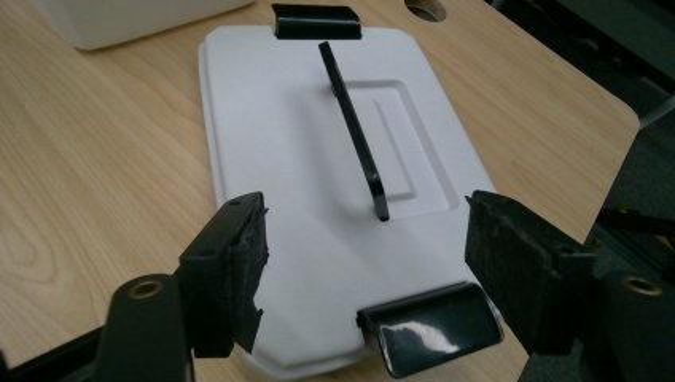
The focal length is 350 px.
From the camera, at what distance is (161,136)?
227mm

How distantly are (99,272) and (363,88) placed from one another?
0.668 ft

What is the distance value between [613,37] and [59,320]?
67.37 inches

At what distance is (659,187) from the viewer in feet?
4.170

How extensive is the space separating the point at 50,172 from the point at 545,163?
36.1 cm

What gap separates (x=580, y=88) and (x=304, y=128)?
326 mm

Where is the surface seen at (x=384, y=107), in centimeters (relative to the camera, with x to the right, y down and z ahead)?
(3.5, -6.1, 25.5)

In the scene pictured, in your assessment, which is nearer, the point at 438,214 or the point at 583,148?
the point at 438,214

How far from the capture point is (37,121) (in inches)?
8.34

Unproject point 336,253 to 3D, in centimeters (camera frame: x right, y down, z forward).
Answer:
(0.0, 3.4, 18.6)

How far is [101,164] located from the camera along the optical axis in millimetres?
208

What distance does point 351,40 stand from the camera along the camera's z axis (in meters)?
0.273

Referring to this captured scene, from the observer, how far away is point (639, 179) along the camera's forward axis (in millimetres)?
1262

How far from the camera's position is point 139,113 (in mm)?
231

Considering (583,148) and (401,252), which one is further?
(583,148)

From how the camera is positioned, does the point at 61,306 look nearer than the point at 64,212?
Yes

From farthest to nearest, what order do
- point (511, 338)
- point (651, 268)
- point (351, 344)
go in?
point (651, 268) > point (511, 338) > point (351, 344)

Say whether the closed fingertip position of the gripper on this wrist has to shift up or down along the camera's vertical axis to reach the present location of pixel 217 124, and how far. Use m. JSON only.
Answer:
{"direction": "up", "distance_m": 0.047}

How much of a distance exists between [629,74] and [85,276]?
205.5cm

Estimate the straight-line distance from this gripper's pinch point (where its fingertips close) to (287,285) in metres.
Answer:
0.080

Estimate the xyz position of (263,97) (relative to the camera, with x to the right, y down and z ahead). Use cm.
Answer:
(-4.8, -6.1, 22.7)

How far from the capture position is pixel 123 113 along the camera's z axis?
0.228 m

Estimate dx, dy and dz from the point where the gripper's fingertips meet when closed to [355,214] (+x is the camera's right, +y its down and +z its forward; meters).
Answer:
(0.002, 0.007, 0.088)

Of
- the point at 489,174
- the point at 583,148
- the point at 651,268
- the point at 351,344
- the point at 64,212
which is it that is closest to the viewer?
the point at 351,344

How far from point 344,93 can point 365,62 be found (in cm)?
7.9

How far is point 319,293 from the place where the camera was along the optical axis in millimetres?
174

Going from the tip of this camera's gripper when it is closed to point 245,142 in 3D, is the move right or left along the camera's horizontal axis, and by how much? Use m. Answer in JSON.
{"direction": "left", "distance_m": 0.064}
